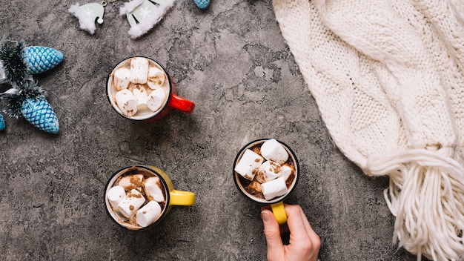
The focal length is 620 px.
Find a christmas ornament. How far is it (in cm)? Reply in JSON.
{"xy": [41, 58], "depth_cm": 82.4}
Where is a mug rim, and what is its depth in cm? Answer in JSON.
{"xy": [256, 198], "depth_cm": 76.5}
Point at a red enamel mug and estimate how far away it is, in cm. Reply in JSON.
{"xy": [144, 90], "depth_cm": 77.7}
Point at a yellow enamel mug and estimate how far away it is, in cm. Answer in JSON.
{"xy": [143, 190], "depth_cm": 77.2}
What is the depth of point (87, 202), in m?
0.839
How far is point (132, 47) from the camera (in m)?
0.849
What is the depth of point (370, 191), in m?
0.821
